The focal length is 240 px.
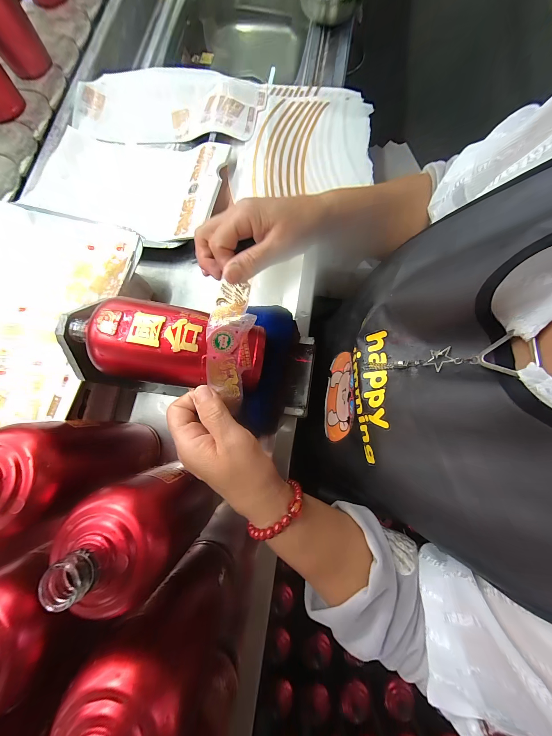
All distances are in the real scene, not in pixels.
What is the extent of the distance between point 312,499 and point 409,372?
0.507 ft

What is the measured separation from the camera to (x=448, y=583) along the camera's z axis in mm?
194

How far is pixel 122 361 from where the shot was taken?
234 mm

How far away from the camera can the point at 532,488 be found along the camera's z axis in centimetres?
13.0

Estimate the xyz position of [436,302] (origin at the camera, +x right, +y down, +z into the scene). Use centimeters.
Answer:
(11.2, -4.5, 16.9)

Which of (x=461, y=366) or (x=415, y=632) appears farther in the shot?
(x=415, y=632)

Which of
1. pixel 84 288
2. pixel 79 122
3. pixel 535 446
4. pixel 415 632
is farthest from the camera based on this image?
pixel 79 122

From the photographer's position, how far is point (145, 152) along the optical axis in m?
0.450

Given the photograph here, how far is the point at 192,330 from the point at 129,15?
81.4cm

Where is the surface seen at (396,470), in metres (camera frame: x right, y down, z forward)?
(0.100, 0.085, 0.201)

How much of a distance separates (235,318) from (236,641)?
0.390 metres

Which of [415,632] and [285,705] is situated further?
[285,705]

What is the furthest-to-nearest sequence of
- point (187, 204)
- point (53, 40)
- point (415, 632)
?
point (53, 40), point (187, 204), point (415, 632)

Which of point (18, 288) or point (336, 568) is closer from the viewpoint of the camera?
point (336, 568)

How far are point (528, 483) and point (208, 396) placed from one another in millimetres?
211

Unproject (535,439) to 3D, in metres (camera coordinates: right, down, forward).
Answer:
(0.138, 0.038, 0.128)

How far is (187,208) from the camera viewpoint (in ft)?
1.239

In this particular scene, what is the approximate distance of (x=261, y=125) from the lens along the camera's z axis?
1.379ft

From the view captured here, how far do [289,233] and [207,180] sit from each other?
0.910 feet

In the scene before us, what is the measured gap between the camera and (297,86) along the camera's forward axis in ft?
1.458

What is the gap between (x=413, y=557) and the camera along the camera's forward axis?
231 mm

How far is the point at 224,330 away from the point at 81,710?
0.259 metres

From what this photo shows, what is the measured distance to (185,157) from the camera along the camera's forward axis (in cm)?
43.4
